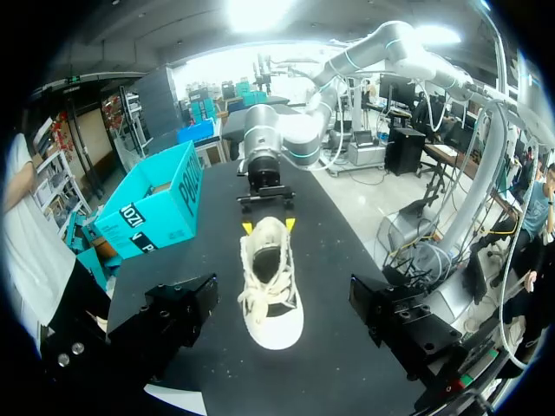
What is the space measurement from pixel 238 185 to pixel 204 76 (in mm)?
6298

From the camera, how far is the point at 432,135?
1964 millimetres

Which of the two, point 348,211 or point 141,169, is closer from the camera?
point 141,169

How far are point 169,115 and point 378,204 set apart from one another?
7.020 ft

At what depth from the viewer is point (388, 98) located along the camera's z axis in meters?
1.640

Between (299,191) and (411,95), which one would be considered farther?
(411,95)

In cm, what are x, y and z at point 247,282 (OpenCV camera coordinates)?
(-5.6, 9.9, 25.4)

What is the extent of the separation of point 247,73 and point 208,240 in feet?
20.811

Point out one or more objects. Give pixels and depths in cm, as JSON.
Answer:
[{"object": "shoe", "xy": [270, 287], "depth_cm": 24.3}, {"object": "open shoebox", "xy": [160, 209], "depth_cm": 35.3}]

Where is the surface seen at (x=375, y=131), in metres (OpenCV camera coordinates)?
(1.238, -1.166, 2.130)

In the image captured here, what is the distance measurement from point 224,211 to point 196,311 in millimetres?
460

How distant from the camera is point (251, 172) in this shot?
0.355 m

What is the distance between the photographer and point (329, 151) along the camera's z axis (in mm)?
2277

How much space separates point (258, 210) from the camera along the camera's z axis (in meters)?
0.425

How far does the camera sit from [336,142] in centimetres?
223.0

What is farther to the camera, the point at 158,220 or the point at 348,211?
the point at 348,211

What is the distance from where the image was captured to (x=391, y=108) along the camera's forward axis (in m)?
1.743

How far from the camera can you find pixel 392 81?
4.946 ft
